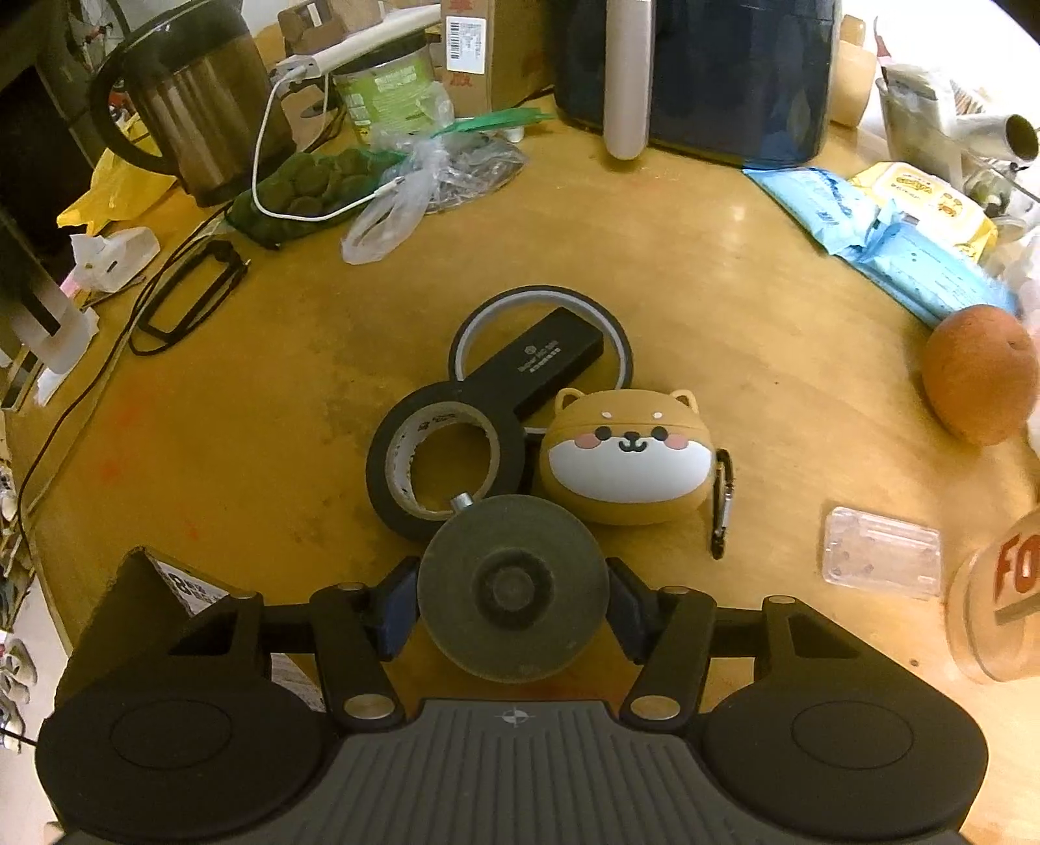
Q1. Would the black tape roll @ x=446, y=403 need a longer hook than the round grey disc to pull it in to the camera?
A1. yes

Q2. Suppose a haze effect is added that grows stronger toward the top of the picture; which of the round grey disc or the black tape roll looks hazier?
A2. the black tape roll

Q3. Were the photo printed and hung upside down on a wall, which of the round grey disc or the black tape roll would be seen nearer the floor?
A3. the black tape roll

